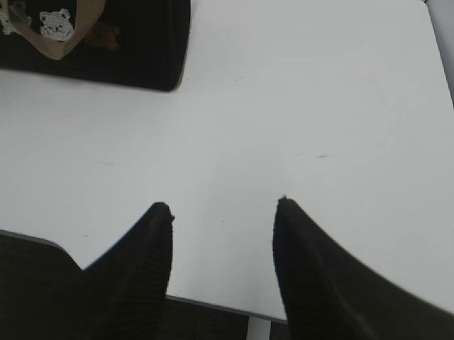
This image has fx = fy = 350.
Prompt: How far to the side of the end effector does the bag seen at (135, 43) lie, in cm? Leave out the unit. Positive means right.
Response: -9.1

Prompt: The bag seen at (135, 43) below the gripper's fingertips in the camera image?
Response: no

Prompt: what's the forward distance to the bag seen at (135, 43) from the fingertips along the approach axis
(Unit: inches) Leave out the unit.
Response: 11.5

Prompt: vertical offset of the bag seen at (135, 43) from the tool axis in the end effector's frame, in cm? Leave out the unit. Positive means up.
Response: 2.9

